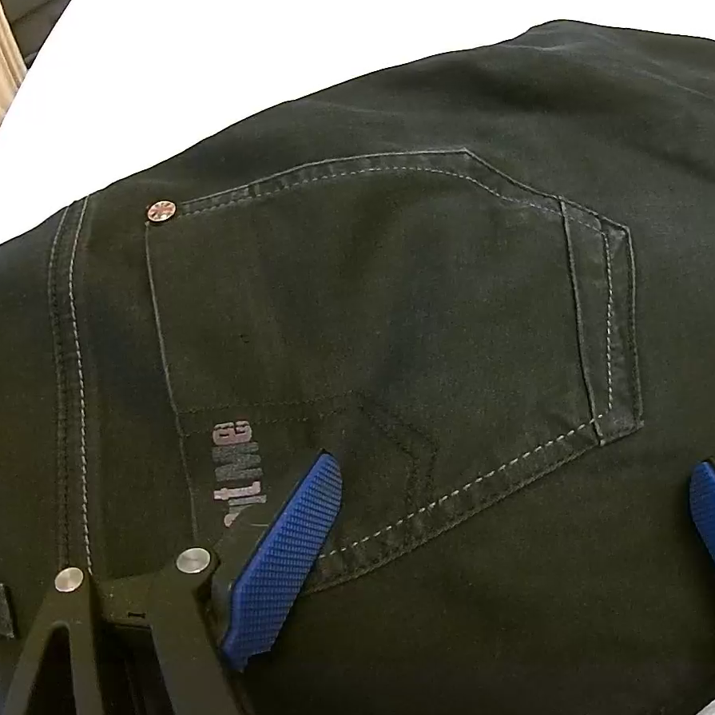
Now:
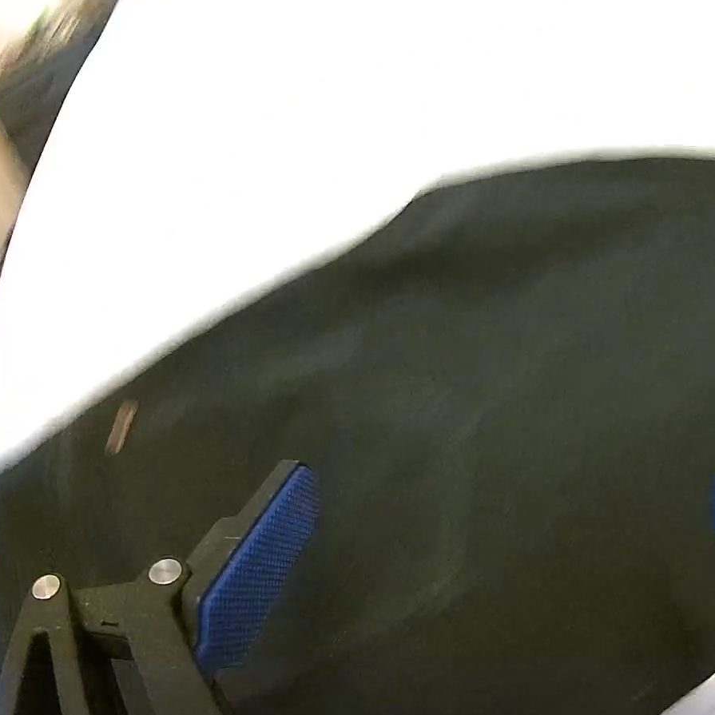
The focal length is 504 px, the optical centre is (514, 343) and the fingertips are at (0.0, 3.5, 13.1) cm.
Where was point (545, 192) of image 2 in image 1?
[657, 62]
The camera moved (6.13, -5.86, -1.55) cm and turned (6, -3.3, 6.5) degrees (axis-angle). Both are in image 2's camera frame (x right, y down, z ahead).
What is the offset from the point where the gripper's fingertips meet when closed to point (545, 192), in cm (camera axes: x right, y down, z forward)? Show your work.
Same point in image 1: (657, 62)
Lens distortion: too large to triangulate
Depth by eye: about 28.1 cm
Right of the camera: about 1.8 cm
Down from the camera: about -8.7 cm
Offset = (right, down, depth) - fingertips = (1.8, -8.7, 28.1) - (0.0, 3.5, 13.1) = (1.8, -12.2, 15.0) cm
Would the fingertips close on that exact spot? no
